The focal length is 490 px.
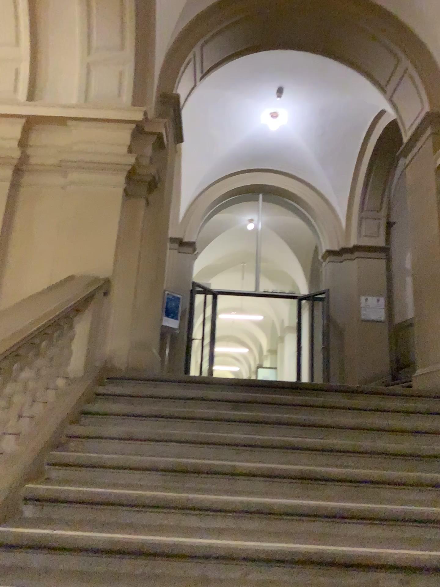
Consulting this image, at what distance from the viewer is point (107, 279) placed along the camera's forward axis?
4.47 meters

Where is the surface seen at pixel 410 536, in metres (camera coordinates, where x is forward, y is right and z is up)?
(2.47, 0.96, -1.24)

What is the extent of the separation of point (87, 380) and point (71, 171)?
205 cm

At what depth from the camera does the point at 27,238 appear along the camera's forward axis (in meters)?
4.67

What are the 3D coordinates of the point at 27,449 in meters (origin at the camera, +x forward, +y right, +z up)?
(2.87, -1.14, -0.93)

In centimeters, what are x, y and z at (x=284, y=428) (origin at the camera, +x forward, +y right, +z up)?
(352, 46, -99)

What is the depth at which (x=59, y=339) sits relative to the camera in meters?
3.54

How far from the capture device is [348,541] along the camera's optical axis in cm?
240

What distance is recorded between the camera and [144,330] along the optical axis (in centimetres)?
488

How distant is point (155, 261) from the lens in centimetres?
500

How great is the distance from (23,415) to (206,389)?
161 cm

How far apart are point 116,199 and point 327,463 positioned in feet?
9.89

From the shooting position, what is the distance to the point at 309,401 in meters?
3.96

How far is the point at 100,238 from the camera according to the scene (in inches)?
180

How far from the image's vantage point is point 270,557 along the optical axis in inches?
92.5
